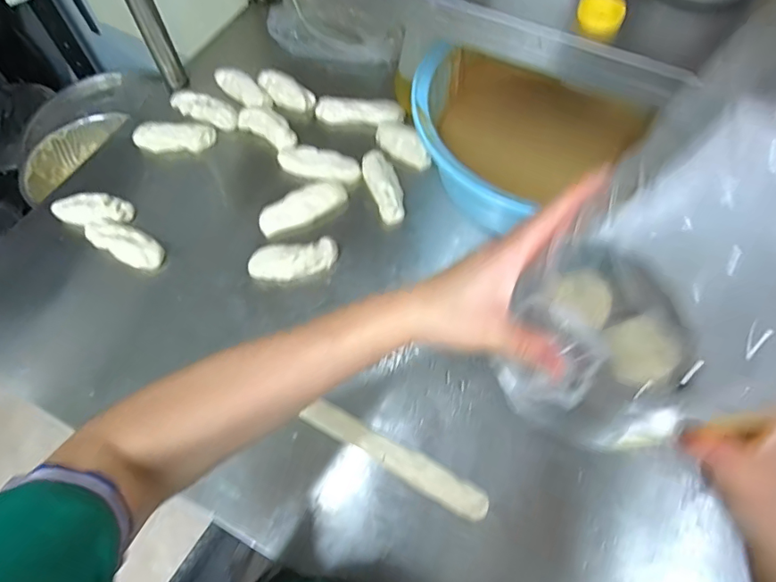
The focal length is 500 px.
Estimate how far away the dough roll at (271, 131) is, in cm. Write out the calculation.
Opposite edges: (240, 111), (297, 142)
Physical size ≈ 10.1 cm
Size in the image = √((297 − 240)² + (142 − 111)²) = 65 px
Depth = focal length × physical size / size in the image = 500 × 10.1 / 65 = 77.7 cm
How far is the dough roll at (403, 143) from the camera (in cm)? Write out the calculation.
Opposite edges: (375, 133), (431, 161)
Physical size ≈ 9.5 cm
Size in the image = √((431 − 375)² + (161 − 133)²) = 63 px
Depth = focal length × physical size / size in the image = 500 × 9.5 / 63 = 75.4 cm
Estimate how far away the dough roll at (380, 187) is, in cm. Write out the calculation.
Opposite edges: (368, 151), (399, 223)
Physical size ≈ 11.5 cm
Size in the image = √((399 − 368)² + (223 − 151)²) = 78 px
Depth = focal length × physical size / size in the image = 500 × 11.5 / 78 = 73.7 cm
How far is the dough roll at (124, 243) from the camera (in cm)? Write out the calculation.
Opposite edges: (85, 225), (162, 264)
Physical size ≈ 11.6 cm
Size in the image = √((162 − 85)² + (264 − 225)²) = 86 px
Depth = focal length × physical size / size in the image = 500 × 11.6 / 86 = 67.4 cm
